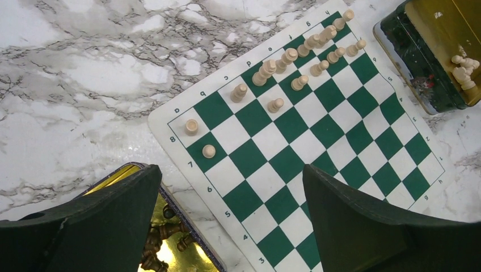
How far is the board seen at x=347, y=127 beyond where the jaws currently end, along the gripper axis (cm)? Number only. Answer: 15
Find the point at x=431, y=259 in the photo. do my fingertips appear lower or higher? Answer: higher
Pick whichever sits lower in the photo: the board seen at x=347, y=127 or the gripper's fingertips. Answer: the gripper's fingertips
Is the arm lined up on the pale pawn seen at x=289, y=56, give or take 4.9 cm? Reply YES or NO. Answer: NO
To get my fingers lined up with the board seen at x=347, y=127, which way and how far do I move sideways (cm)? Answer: 16 right
